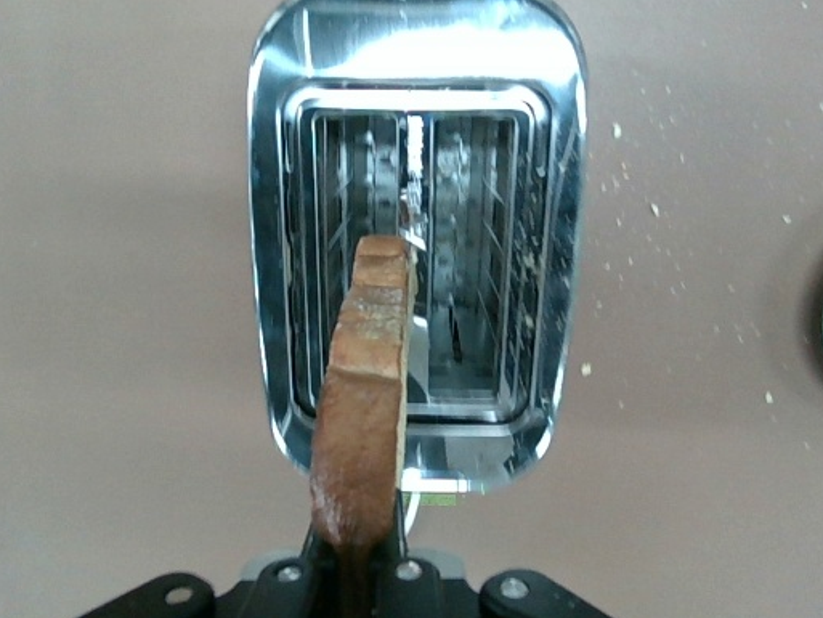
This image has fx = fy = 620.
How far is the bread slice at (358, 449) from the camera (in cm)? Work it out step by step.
Physical size ≈ 1.8 cm
Edges: (311, 446), (401, 453)
Apparent size = sqrt((401 - 311)^2 + (453 - 446)^2) = 90 px
Depth = focal length * physical size / apparent size = 620 * 1.8 / 90 = 12.4 cm
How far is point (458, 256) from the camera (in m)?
0.29
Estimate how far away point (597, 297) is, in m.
0.48
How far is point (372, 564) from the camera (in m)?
0.12
